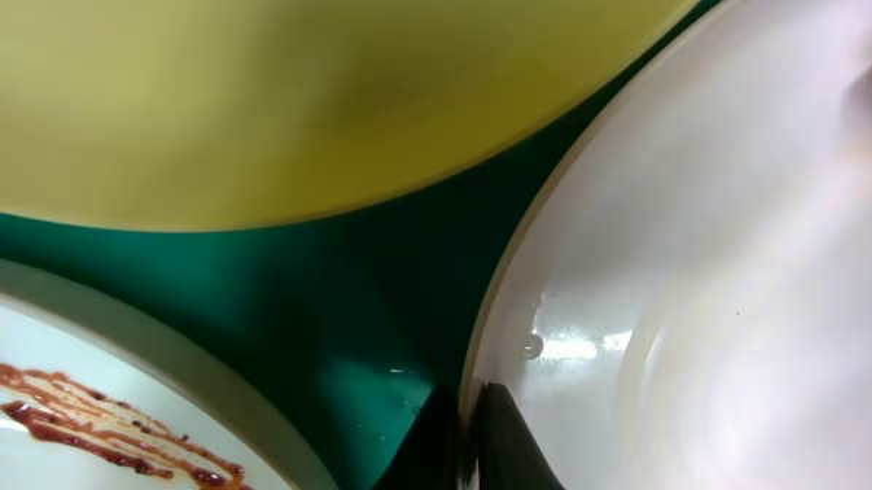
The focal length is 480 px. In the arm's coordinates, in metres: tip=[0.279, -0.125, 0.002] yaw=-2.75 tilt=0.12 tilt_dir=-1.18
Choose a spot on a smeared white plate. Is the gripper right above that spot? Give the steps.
Smeared white plate: at (60, 334)
Going straight down, the gripper lands at: (464, 386)
Gap right in the image ≈ -0.072 m
Gap up in the image ≈ 0.020 m
Image right, in the arm's axes = (cos(yaw), sin(yaw)) = (cos(-2.75), sin(-2.75)) = (-0.924, -0.382)
Image up, in the arm's axes = (-sin(yaw), cos(yaw)) = (0.382, -0.924)
Move = gap right · image right + gap up · image up = -0.072 · (-0.924, -0.382) + 0.020 · (0.382, -0.924) = (0.074, 0.009) m
Target = tip + move = (0.279, -0.125) + (0.074, 0.009) = (0.353, -0.116) m
Distance to move = √(0.074² + 0.009²) = 0.075 m
Lined up (within 0.02 m)? 0.075 ≥ 0.02, so no
